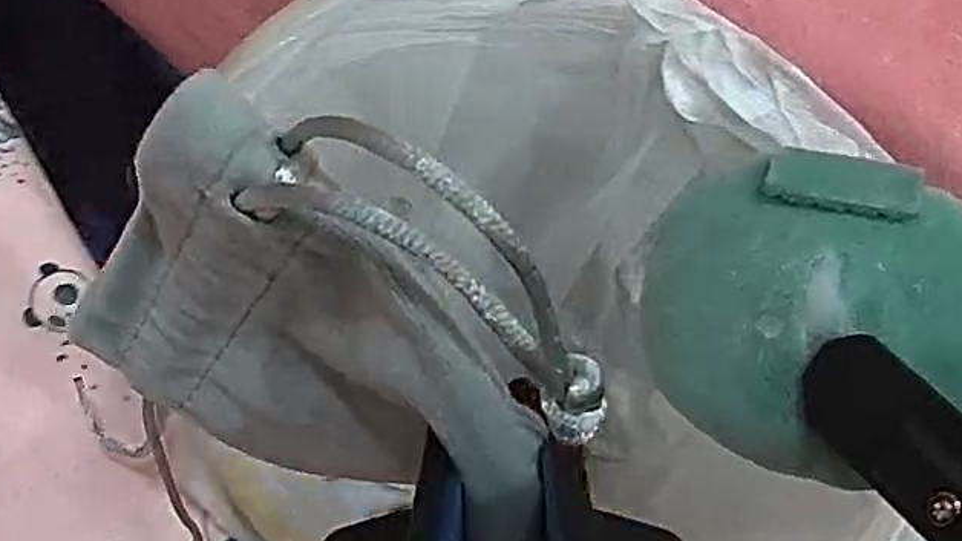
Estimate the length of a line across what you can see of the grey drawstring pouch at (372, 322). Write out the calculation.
Actual size ≈ 7.0 cm
Opposite edges: (139, 204), (591, 433)
Apparent size = √((591 − 139)² + (433 − 204)²) = 507 px
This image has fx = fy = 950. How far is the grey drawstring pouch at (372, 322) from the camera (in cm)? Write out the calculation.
Distance from the camera = focal length × actual size / apparent size = 950 × 7.0 / 507 = 13.1 cm
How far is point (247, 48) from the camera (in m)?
0.283
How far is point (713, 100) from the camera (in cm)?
34.2
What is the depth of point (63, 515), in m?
0.208
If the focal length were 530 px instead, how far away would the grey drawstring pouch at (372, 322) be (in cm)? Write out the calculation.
Distance from the camera = focal length × actual size / apparent size = 530 × 7.0 / 507 = 7.3 cm
